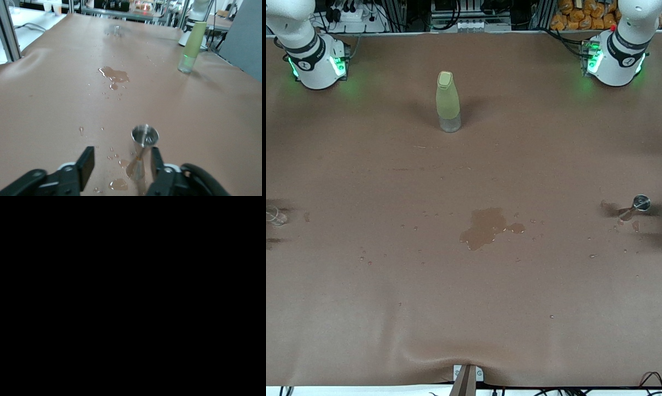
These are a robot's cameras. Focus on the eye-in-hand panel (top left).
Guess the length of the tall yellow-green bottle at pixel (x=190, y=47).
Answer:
approximately 23.8 cm
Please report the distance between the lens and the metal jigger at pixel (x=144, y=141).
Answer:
approximately 25.4 cm
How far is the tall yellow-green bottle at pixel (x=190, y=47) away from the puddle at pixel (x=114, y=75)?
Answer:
approximately 38.3 cm
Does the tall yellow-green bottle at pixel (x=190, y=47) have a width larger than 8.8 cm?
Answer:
nope
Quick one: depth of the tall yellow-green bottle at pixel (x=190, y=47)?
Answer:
approximately 74.1 cm
